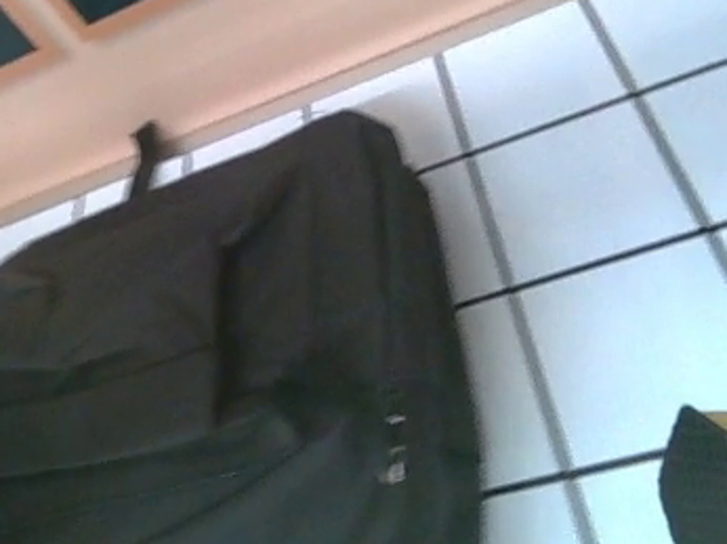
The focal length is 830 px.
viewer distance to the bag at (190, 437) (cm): 36.3
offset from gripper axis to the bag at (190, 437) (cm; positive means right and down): -2.6, 19.9
